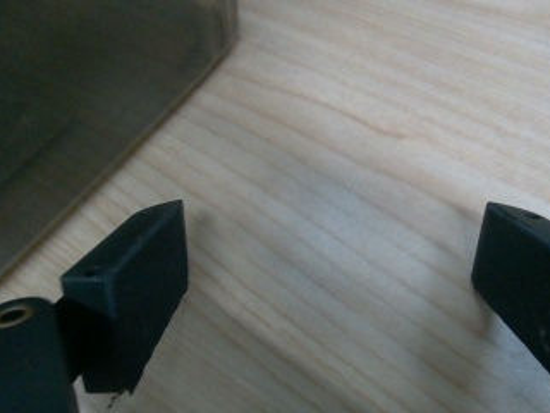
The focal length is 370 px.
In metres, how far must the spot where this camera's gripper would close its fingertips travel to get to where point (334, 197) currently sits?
0.010

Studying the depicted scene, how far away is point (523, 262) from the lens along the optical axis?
0.072 metres

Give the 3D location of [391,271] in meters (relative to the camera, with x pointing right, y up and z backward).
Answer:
(0.032, -0.018, -0.102)

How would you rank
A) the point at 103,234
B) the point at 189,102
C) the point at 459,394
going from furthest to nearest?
the point at 189,102
the point at 103,234
the point at 459,394

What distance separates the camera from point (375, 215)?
0.362ft

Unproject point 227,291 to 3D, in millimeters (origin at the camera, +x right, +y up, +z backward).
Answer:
(-13, -23, -103)

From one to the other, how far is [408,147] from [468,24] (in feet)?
0.227

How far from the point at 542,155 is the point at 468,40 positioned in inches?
2.23

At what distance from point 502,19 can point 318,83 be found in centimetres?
8.4

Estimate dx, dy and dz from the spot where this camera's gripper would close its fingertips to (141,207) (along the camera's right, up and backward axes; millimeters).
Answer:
(-55, 6, -5)

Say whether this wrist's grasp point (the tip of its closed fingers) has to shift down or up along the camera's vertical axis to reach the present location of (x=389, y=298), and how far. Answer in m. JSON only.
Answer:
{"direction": "down", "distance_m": 0.018}

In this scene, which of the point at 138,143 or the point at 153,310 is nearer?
the point at 153,310

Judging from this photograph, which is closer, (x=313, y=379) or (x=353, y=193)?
(x=313, y=379)

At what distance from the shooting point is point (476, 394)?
0.087 meters

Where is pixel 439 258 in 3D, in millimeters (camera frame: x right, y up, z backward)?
(46, -15, -103)

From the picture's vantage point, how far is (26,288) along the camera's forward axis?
10.7 centimetres

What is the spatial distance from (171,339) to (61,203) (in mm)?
53

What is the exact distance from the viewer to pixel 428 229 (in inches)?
4.21

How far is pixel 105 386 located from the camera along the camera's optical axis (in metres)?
0.066

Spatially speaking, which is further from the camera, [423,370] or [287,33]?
[287,33]

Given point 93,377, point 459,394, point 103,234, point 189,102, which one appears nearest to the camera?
point 93,377

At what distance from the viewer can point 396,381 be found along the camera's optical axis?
89 millimetres

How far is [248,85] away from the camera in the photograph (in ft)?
0.453

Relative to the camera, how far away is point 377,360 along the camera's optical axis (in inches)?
3.62

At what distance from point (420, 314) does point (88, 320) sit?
7.7 centimetres

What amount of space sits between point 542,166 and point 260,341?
0.102m

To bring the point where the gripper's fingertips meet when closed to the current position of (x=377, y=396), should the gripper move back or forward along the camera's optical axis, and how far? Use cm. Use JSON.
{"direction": "back", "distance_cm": 2.4}
